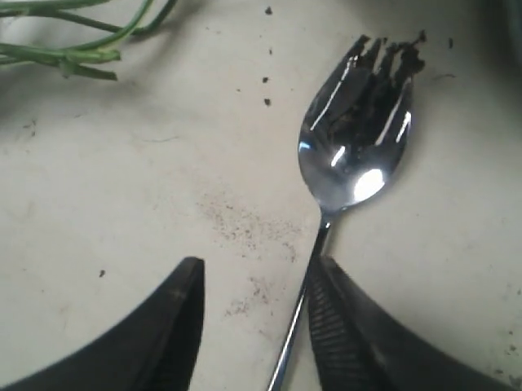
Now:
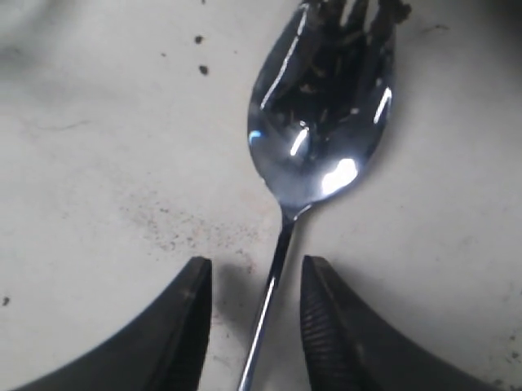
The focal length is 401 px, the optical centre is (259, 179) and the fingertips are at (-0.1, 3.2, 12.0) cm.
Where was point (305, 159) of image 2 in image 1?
[342, 170]
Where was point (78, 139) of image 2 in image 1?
[171, 150]
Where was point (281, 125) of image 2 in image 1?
[326, 143]
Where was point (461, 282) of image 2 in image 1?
[465, 281]
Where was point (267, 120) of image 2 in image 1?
[316, 138]
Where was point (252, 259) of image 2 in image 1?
[295, 251]
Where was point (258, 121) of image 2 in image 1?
[309, 138]
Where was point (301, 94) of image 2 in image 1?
[341, 122]
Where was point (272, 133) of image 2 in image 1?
[319, 147]
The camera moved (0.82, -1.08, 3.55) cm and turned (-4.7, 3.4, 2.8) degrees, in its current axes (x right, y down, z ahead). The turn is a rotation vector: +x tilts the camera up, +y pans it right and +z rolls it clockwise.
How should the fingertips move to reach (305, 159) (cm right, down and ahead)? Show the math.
Match in image 1: (342, 170)
Lens distortion: small
Corrected for the turn = (342, 170) rotated by (4.7, -3.4, -2.8) degrees = (317, 134)
Shift in y = 134 - 159 = -25 px
Pixels from centre = 134 - 179 = -45 px
Depth = (focal length × move down - pixels from centre × move ahead) / shift = (401 × (-1.08) - (-45) × 3.55) / (-25) = (-433.08 - (-159.75)) / (-25) = -273.33 / (-25) = 10.9 cm
Right of the camera = (x - centre x) × depth / focal length = (305 - 259) × 10.9 / 401 = 1.3 cm
Down from the camera = (y - centre y) × depth / focal length = (159 - 179) × 10.9 / 401 = -0.5 cm
From the fingertips = (right, down, depth) - fingertips = (1.3, -0.5, 10.9) - (-0.1, 3.2, 12.0) = (1.4, -3.7, -1.1) cm
Between the fingers? no
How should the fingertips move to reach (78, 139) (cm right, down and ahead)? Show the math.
Match in image 1: (171, 150)
Lens distortion: small
Corrected for the turn = (171, 150) rotated by (4.7, -3.4, -2.8) degrees = (143, 121)
Shift in x = 143 - 78 = 65 px
Pixels from centre = 143 - 259 = -116 px
Depth = (focal length × move right - pixels from centre × move ahead) / shift = (401 × 0.82 - (-116) × 3.55) / 65 = (328.82 - (-411.8)) / 65 = 740.62 / 65 = 11.4 cm
Right of the camera = (x - centre x) × depth / focal length = (78 - 259) × 11.4 / 401 = -5.1 cm
Down from the camera = (y - centre y) × depth / focal length = (139 - 179) × 11.4 / 401 = -1.1 cm
From the fingertips = (right, down, depth) - fingertips = (-5.1, -1.1, 11.4) - (-0.1, 3.2, 12.0) = (-5.0, -4.3, -0.6) cm
Between the fingers? no
